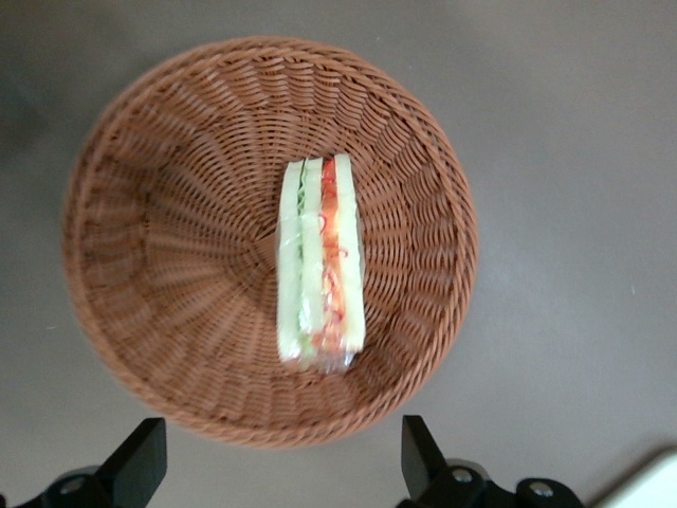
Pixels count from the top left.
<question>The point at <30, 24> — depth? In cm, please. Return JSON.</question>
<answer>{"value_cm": 31.0}</answer>
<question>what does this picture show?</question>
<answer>it's a top-down view of a wrapped sandwich in a round woven basket, with a robot gripper's black fingers at the bottom edge.</answer>
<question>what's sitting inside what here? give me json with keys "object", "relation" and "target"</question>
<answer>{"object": "sandwich", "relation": "in", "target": "wicker basket"}</answer>
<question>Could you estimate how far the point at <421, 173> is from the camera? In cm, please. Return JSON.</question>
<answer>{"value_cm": 30.0}</answer>
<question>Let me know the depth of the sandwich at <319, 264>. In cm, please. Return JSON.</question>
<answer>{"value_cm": 26.7}</answer>
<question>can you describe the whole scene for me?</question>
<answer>a round brown wicker basket sits on a plain grey surface, seen from above. inside it is a wrapped sandwich on white bread with green and orange-red filling. two black gripper fingers poke in at the bottom of the view, and there's a bit of something white in the bottom right corner.</answer>
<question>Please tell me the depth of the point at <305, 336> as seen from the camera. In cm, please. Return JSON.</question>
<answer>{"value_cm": 26.7}</answer>
